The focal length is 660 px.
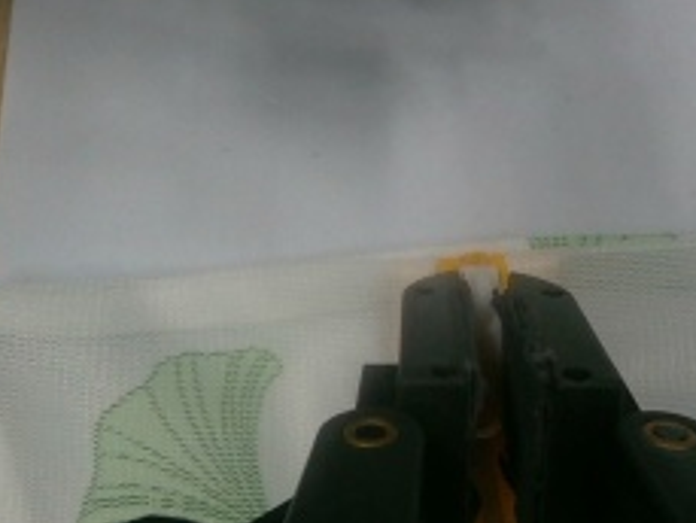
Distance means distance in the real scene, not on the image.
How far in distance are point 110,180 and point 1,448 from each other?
0.056m

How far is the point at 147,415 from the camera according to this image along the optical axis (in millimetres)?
128

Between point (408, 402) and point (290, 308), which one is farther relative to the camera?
point (290, 308)

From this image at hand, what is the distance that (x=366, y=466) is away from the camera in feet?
0.207

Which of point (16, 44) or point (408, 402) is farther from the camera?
point (16, 44)

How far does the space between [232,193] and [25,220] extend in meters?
0.042

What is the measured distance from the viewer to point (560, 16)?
0.144 metres

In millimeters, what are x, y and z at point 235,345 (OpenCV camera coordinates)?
(-21, 16, 129)

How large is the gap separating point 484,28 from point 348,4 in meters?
0.031

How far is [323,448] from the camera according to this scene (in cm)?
6.6

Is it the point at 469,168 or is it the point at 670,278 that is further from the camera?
the point at 469,168

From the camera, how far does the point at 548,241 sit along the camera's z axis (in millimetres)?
115

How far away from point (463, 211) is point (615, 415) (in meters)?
0.066

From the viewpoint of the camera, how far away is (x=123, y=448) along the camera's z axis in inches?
4.98

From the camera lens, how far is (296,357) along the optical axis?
112 mm

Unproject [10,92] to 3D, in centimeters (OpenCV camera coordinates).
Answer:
(-7.3, -3.7, 15.5)

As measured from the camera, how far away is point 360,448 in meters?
0.066

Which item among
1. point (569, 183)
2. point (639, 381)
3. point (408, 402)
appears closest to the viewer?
point (408, 402)

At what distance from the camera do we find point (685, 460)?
5.9cm

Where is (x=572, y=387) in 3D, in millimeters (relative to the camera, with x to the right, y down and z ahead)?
(24, 14, 68)

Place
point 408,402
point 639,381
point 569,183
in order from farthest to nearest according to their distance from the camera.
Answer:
1. point 569,183
2. point 639,381
3. point 408,402

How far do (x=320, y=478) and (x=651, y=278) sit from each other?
0.075 m
